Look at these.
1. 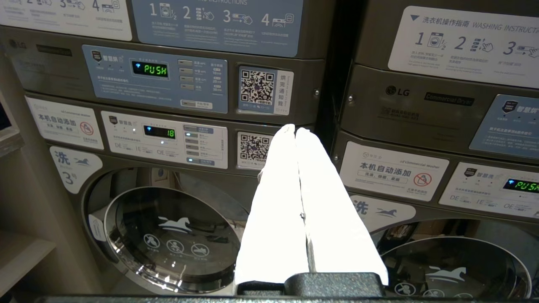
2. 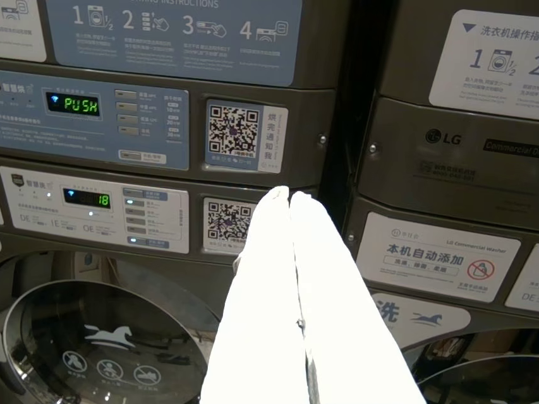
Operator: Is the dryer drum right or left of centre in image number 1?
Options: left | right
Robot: left
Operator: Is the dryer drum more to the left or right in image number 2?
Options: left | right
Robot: left
